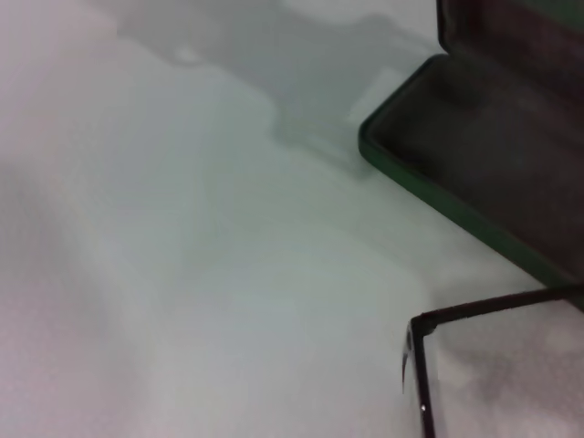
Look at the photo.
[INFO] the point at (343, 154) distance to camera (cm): 26.6
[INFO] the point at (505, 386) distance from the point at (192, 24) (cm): 24.7
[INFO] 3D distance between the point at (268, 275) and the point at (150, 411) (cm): 7.2
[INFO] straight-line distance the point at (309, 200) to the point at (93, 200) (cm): 10.6
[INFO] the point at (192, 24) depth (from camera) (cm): 31.7
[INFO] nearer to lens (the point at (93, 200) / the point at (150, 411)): point at (150, 411)
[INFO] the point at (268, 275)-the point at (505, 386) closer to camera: point at (505, 386)
